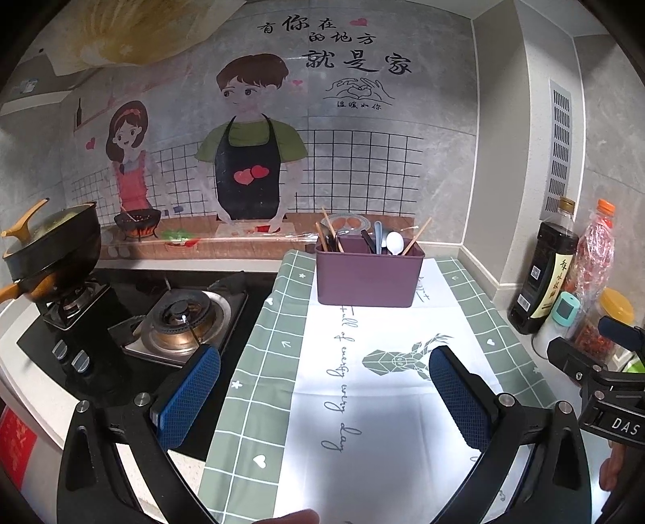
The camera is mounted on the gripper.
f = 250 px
Operator: Is the spot at 254,221 nearer the camera than the spot at 249,377 is? Return a boolean.
Robot: false
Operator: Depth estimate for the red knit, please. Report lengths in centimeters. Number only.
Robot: red knit not visible
Operator: Any gas stove in view? Return a boolean.
Robot: true
Operator: white spoon visible? Return a boolean.
Robot: true
Operator: am i right that the green-and-white cloth near 362,403 is further from camera than the spot at 405,301
Return a boolean.
Robot: false
Operator: In this picture, how far from the camera is the spot at 190,144 in centimeters? Number only.
Robot: 48.6
